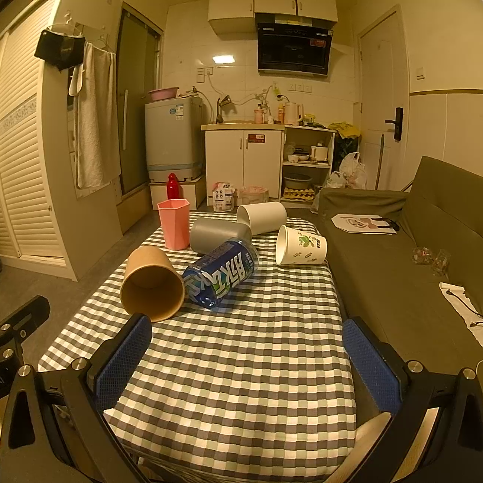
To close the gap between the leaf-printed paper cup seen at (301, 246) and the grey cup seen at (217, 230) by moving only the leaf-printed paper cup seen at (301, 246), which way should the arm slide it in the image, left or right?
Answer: Left.
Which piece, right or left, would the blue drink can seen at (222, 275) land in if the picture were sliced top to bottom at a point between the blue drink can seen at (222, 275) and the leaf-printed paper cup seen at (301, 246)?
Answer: Left.
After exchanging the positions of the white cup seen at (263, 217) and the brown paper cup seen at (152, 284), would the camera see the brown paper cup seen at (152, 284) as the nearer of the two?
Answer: No.
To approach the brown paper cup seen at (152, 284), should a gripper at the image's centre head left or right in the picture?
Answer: Left.
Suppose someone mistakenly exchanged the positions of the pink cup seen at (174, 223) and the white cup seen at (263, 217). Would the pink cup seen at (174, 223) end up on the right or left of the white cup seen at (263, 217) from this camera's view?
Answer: Right.
